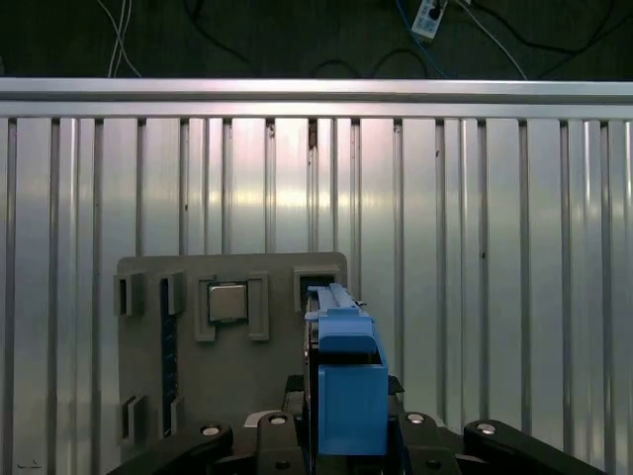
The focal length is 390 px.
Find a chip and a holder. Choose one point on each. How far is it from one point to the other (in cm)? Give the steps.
Chip: pixel (226, 302), depth ≈ 34.4 cm
Holder: pixel (257, 396), depth ≈ 35.2 cm
Gap in the image plane ≈ 9.0 cm
Depth gap = 35.2 - 34.4 = 0.8 cm
Distance = √(gap in the image plane² + depth gap²) = √(9.0² + 0.8²) = 9.0 cm
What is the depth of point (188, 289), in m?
0.35
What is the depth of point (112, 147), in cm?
36.4
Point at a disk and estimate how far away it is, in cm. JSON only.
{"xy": [346, 386], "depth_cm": 11.8}
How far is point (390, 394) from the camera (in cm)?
13.7
